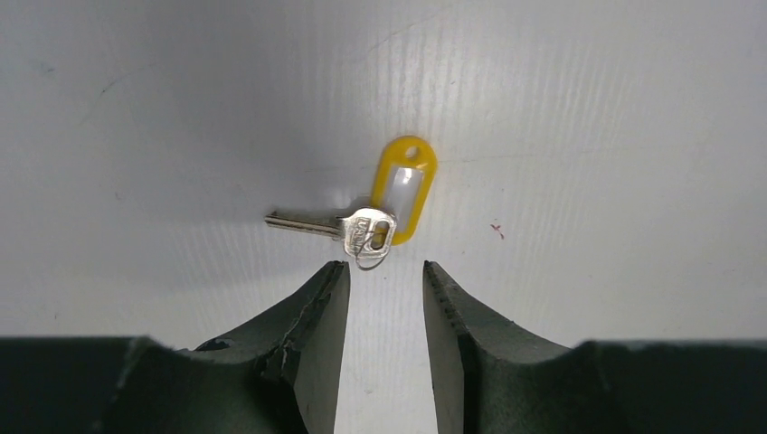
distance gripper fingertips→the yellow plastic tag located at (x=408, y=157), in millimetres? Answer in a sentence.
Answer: The gap between the jaw tips and the yellow plastic tag located at (x=408, y=157) is about 45 millimetres.
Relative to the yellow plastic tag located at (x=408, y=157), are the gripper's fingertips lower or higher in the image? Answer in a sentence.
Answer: In the image, the gripper's fingertips appear lower than the yellow plastic tag located at (x=408, y=157).
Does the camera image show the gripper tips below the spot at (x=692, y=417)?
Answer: No.
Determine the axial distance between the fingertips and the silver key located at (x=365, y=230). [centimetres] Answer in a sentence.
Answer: The gripper's remaining advance to be level with the silver key located at (x=365, y=230) is 2.5 centimetres.
